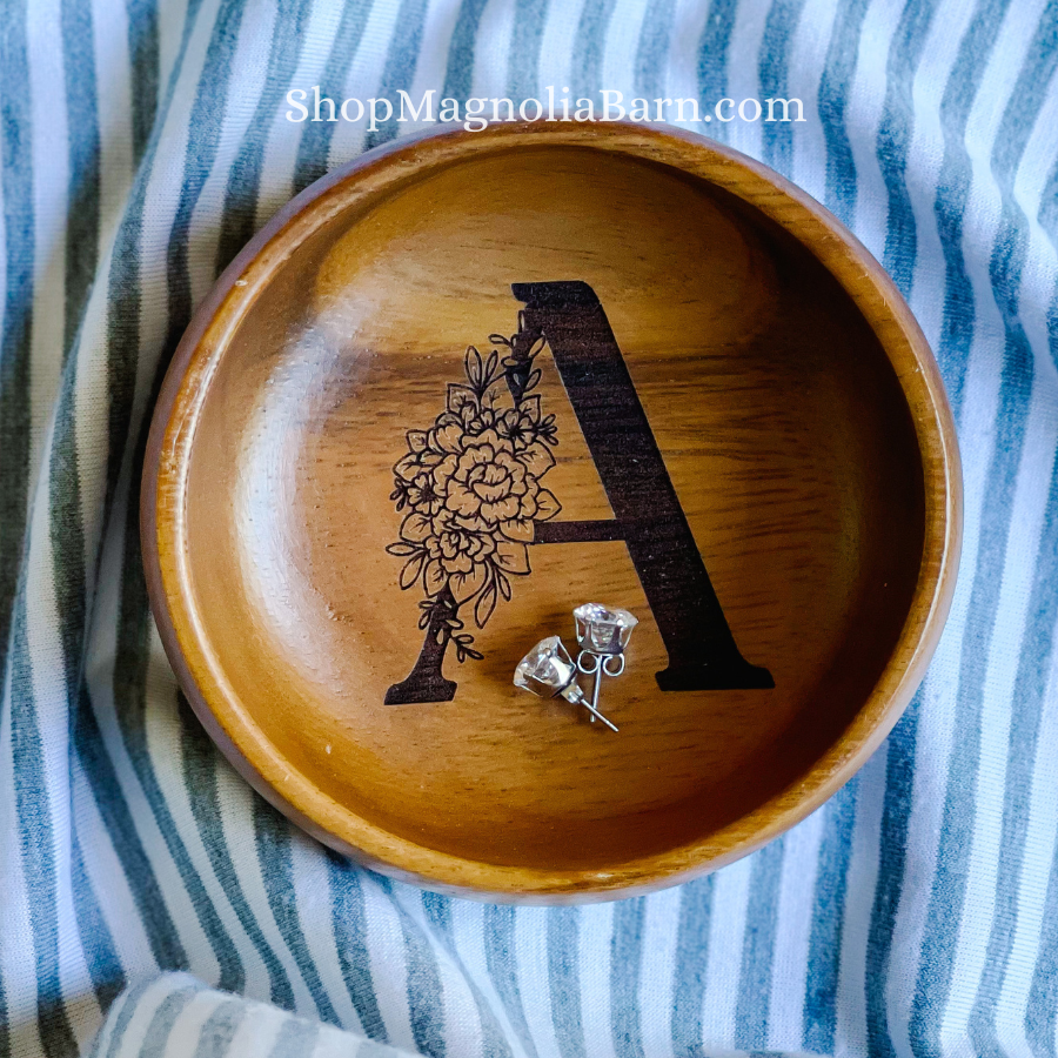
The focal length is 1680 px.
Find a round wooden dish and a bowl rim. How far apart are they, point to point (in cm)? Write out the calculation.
Round wooden dish: at (548, 494), depth ≈ 21.9 cm
Bowl rim: at (216, 340), depth ≈ 19.8 cm
Offset in the image plane ≈ 4.3 cm
Depth offset = 21.9 − 19.8 = 2.1 cm
Straight-line distance = √(offset in the image plane² + depth offset²) = √(4.3² + 2.1²) = 4.8 cm
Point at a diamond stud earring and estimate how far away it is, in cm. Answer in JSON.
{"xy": [602, 642], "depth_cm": 21.4}
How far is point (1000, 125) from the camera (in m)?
0.227
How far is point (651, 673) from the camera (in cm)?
21.9
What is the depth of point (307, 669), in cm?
21.7
